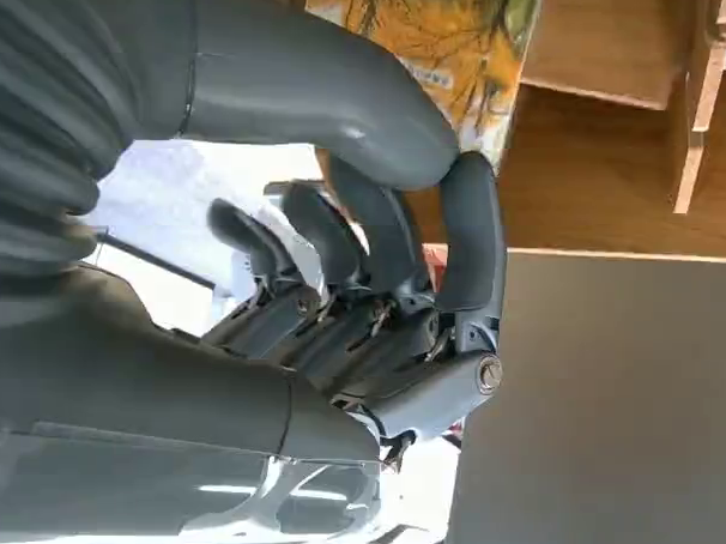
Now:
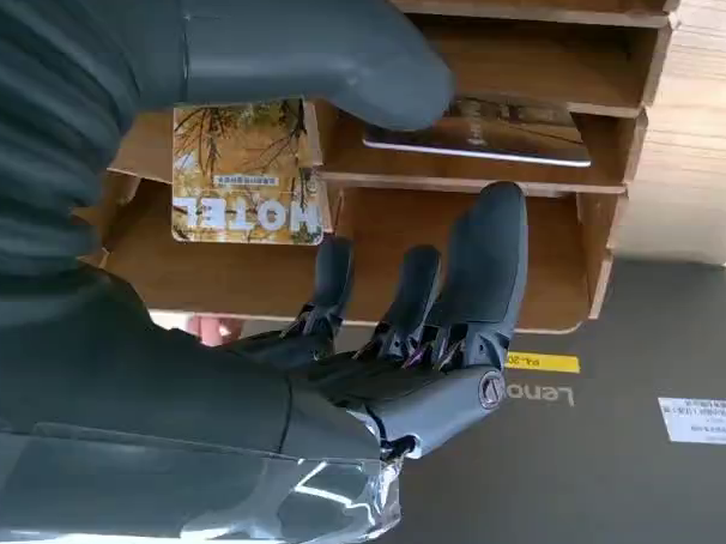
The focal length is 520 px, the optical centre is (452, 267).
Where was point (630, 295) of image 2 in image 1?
out of view
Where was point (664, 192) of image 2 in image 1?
out of view
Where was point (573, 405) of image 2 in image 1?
out of view
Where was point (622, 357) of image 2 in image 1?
out of view
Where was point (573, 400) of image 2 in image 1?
out of view
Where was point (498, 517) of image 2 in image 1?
out of view
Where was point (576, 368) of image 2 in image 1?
out of view
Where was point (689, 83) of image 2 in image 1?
out of view
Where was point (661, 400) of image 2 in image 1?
out of view
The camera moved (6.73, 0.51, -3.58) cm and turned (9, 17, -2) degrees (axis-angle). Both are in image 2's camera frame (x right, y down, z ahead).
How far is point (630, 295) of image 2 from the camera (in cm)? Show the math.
In image 1: out of view, so can't triangulate
Depth by eye ~ 39.3 cm
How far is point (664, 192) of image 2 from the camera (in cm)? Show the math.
In image 1: out of view, so can't triangulate
Depth by eye ~ 35.3 cm
